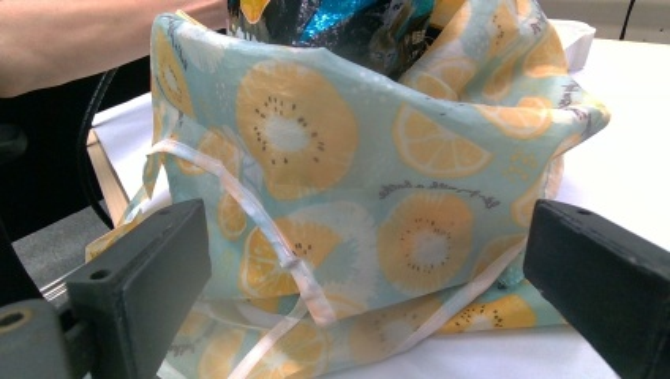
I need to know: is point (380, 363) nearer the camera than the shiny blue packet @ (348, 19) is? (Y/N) N
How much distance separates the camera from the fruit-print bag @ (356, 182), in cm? Its depth is about 12.4 cm.
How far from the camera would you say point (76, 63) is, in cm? Maybe 35.0 cm.
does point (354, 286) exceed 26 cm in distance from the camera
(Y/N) N
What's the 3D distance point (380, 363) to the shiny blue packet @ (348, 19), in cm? Roughly 15.3 cm.
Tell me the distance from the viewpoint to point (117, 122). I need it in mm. Roughly 475 mm.
